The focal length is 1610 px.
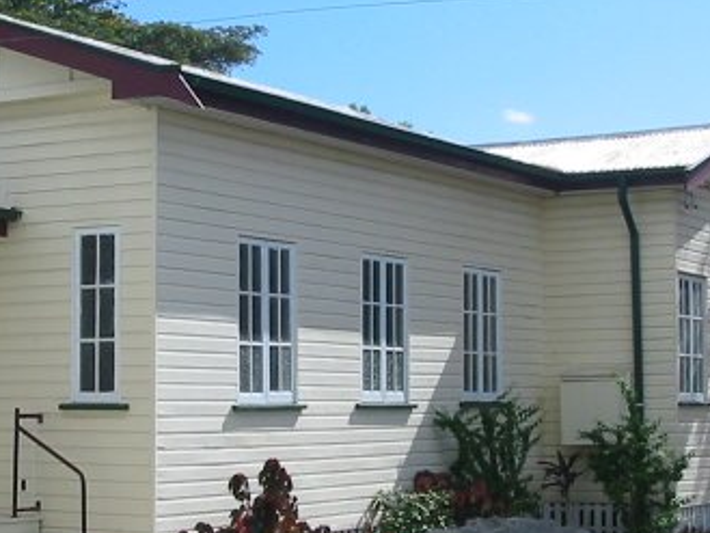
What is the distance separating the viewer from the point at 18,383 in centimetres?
1533

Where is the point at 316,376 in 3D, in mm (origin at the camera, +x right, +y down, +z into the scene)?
(-407, 1141, 16714)

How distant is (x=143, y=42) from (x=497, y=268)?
2766 cm

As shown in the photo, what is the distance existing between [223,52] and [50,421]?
118 feet

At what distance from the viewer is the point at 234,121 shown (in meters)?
15.5

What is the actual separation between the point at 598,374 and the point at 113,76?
361 inches

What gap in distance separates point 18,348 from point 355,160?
14.4ft

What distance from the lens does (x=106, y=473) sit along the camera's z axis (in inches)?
578

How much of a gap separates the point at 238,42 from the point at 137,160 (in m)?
36.4

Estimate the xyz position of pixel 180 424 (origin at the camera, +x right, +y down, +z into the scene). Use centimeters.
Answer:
(-161, 145, 1472)

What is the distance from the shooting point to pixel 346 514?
17066mm

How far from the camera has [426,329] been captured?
61.8 feet

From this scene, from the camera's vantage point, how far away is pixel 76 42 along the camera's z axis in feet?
48.3

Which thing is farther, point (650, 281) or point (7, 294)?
point (650, 281)

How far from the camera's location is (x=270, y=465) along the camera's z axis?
49.8ft

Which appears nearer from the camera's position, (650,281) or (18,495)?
(18,495)

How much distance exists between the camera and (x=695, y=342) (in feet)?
72.6

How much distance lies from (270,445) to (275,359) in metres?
0.89

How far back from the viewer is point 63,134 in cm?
1529

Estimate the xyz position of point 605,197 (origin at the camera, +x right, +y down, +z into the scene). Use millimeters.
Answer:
(3299, -912, 21524)
